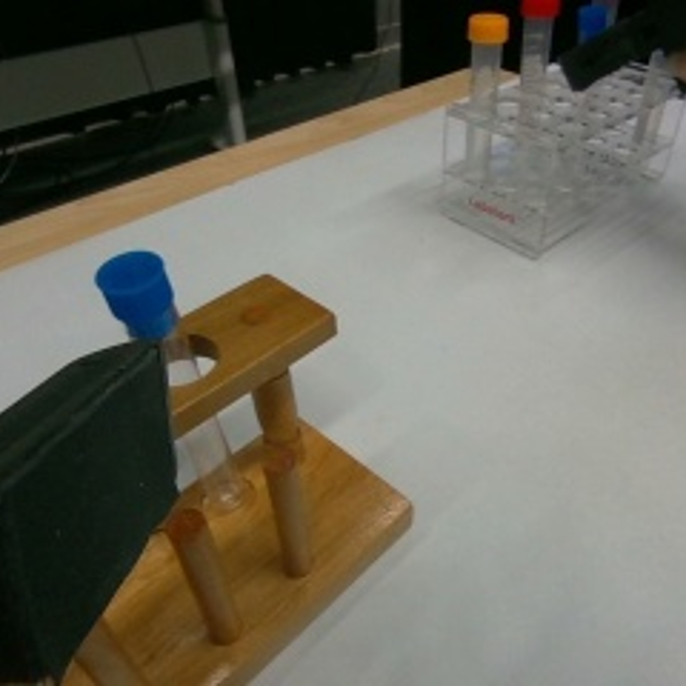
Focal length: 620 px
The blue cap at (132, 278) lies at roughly 14.9 centimetres from the camera.
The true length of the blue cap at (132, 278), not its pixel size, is 2.2 centimetres.
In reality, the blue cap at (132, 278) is 1.4 centimetres wide.
